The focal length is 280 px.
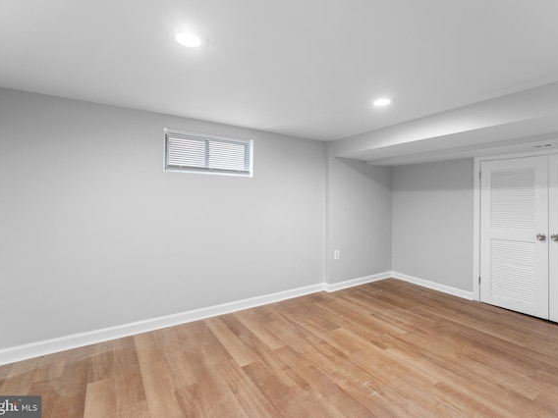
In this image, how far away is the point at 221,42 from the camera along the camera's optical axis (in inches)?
63.9

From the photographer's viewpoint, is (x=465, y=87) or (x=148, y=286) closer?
(x=465, y=87)

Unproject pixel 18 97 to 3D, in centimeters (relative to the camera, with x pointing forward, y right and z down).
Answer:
(236, -215, -92)

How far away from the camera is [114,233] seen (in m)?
2.73

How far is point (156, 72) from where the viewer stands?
2010 millimetres

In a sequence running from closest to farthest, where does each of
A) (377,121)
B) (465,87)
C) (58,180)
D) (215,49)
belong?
(215,49) < (465,87) < (58,180) < (377,121)

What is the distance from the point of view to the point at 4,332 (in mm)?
2326

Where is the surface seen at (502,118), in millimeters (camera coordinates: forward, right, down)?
(2224, 1853, -752)

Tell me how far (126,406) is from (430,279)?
161 inches

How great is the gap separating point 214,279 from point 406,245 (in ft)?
10.4

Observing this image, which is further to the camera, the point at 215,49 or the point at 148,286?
the point at 148,286

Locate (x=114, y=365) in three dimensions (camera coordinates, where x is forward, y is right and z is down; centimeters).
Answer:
(228, -133, 127)

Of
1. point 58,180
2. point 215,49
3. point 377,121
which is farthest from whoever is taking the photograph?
point 377,121

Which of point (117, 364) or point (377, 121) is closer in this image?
point (117, 364)

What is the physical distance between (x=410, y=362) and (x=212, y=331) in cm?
186

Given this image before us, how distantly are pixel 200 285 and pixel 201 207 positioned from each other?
34.7 inches

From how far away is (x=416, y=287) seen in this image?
418 centimetres

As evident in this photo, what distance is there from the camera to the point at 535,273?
3.11 metres

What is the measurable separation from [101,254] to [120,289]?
1.28 feet

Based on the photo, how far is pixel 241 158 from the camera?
3.47 meters

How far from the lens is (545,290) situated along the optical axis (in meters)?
3.01

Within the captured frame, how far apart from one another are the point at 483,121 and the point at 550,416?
7.10 feet

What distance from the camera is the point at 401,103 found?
8.17ft
